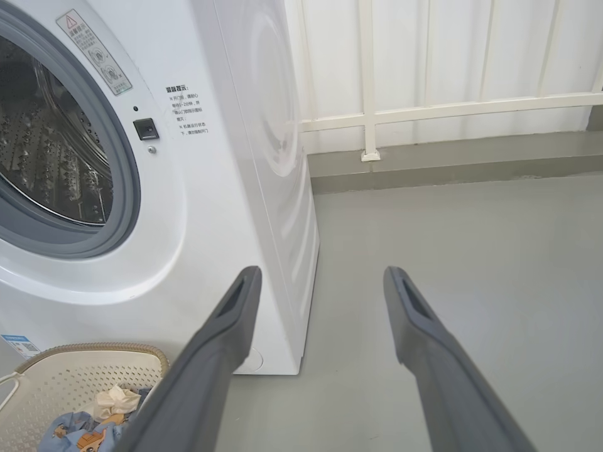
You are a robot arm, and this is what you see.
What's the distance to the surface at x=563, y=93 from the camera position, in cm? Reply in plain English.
The surface at x=563, y=93 sits 98.0 cm from the camera.
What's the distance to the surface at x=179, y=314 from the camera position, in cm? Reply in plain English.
The surface at x=179, y=314 sits 46.8 cm from the camera.
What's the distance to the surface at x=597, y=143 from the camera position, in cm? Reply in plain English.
The surface at x=597, y=143 sits 99.6 cm from the camera.
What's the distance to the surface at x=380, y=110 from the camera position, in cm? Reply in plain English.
The surface at x=380, y=110 sits 110.1 cm from the camera.
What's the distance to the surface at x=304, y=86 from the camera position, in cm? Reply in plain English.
The surface at x=304, y=86 sits 106.4 cm from the camera.
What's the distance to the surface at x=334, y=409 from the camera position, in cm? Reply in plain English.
The surface at x=334, y=409 sits 49.4 cm from the camera.
